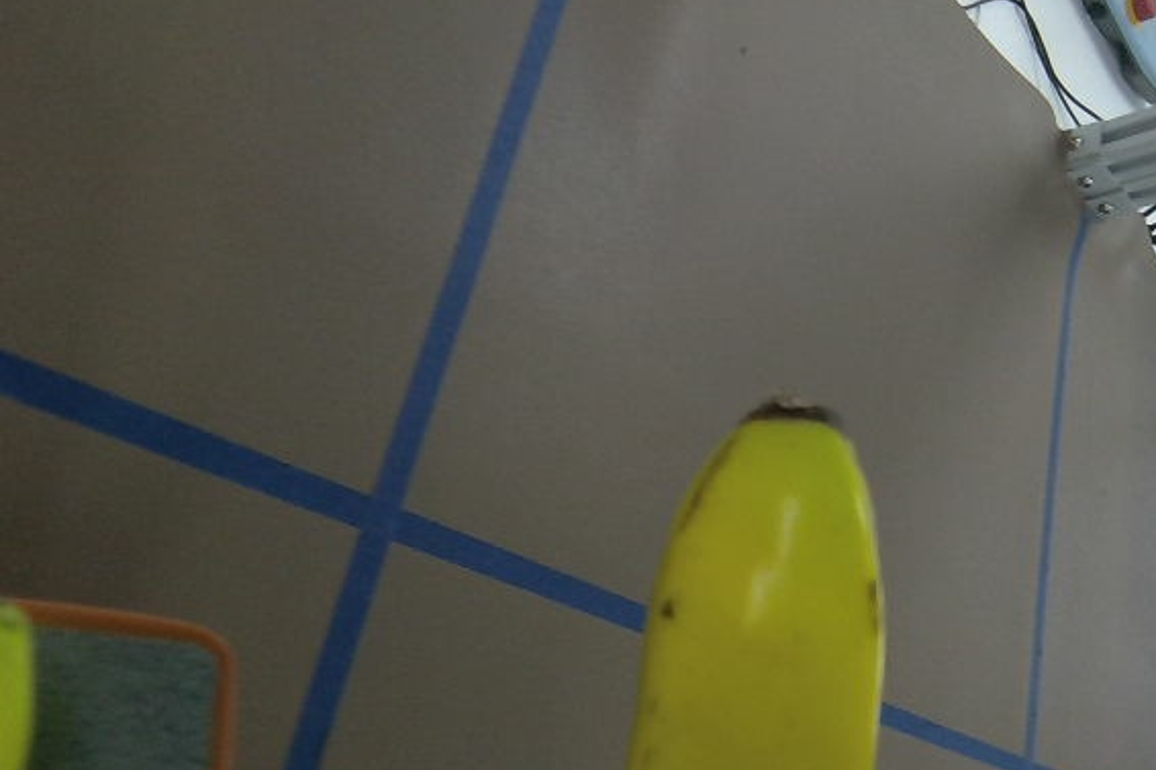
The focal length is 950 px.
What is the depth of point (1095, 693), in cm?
58.4
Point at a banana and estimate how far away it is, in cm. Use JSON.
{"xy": [750, 768], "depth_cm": 12.1}
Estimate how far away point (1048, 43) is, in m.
0.88
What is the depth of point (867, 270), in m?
0.46
